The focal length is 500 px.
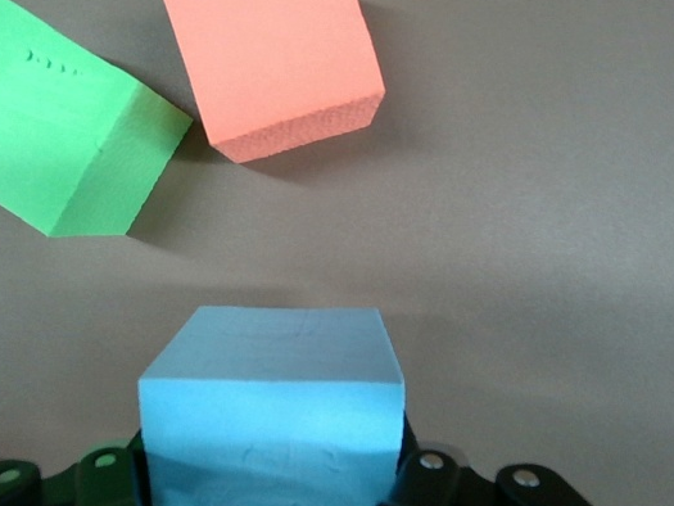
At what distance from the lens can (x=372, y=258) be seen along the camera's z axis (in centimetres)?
22.1

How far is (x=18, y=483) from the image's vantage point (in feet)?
0.314

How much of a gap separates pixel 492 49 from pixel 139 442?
20.2 cm

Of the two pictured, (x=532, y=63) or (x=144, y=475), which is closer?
(x=144, y=475)

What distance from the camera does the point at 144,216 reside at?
0.218 metres

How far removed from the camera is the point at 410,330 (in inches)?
8.79

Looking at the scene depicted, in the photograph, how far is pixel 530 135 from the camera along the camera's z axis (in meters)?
0.219

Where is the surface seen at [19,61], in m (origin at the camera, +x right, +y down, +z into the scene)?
(-0.104, -0.063, 0.156)

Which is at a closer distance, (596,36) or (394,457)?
(394,457)

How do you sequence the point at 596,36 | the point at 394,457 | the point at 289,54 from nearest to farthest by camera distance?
the point at 394,457 → the point at 289,54 → the point at 596,36

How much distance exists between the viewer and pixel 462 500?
4.08 inches

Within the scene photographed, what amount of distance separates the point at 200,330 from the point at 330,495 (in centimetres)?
5.6

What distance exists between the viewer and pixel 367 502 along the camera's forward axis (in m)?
0.115

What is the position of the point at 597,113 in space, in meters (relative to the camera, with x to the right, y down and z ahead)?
(0.113, -0.061, 0.219)

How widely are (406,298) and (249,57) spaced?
121 mm

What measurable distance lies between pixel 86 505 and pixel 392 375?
0.216 feet

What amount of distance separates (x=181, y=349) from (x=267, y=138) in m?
0.086

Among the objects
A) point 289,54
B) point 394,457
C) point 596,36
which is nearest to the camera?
point 394,457

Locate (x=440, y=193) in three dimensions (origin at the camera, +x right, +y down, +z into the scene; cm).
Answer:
(4.5, -2.6, 22.0)

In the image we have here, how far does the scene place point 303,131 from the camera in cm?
18.7

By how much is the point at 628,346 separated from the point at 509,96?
0.400 feet

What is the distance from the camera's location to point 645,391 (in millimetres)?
227
